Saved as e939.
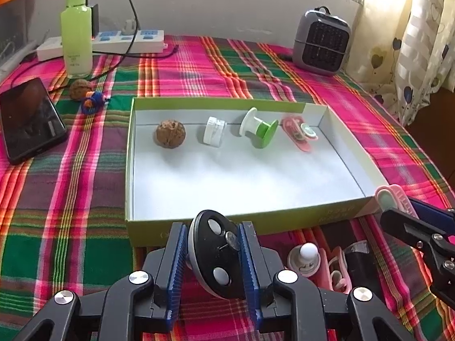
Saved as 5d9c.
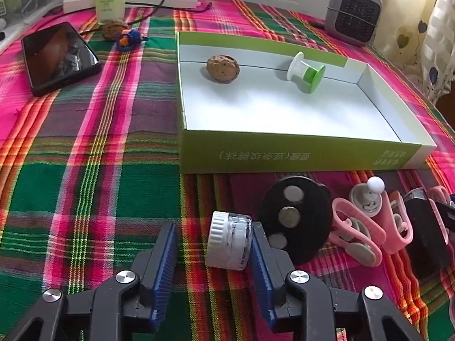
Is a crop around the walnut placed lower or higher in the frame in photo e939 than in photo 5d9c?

Lower.

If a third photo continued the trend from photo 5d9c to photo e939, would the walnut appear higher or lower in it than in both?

Lower.

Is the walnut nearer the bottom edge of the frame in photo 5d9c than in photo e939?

No.

